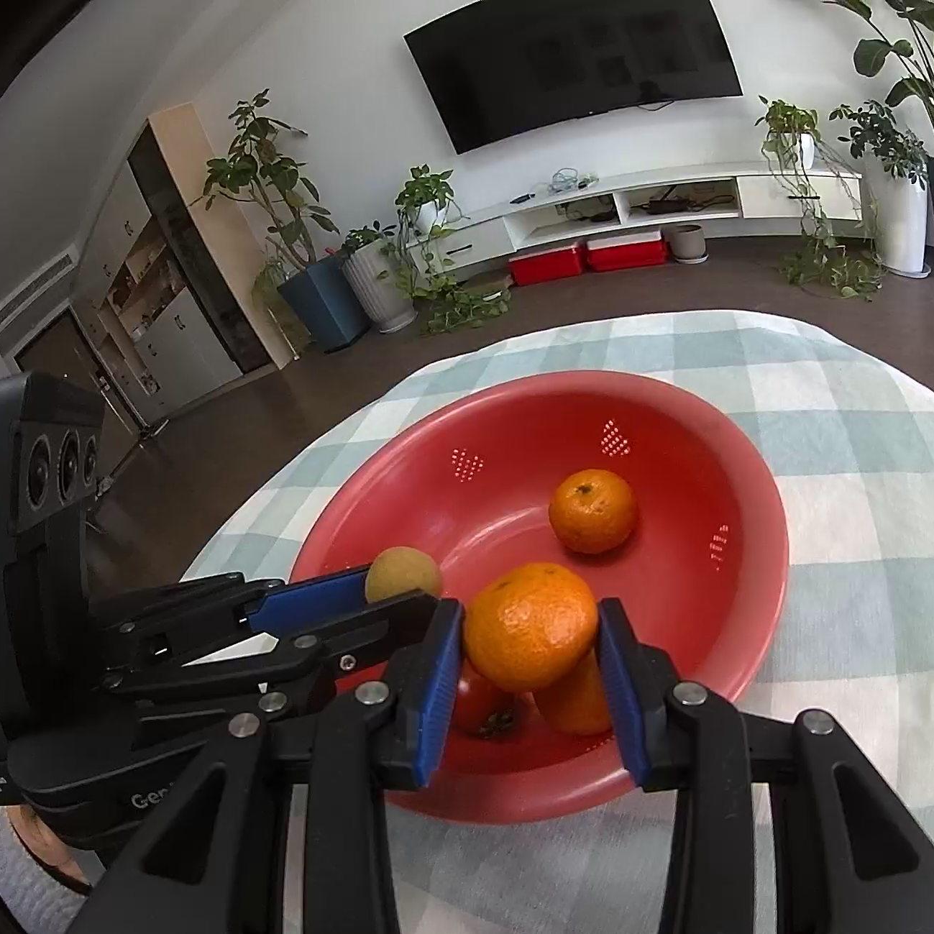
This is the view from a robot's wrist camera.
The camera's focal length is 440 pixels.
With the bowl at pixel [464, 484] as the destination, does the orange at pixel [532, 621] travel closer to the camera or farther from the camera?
farther
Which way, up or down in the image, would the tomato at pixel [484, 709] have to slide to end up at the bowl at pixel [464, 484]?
up
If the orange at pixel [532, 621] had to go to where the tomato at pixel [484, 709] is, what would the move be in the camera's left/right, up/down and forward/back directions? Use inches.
0.6 in to the left; 1.6 in down; 1.4 in forward
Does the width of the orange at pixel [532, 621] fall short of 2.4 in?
yes
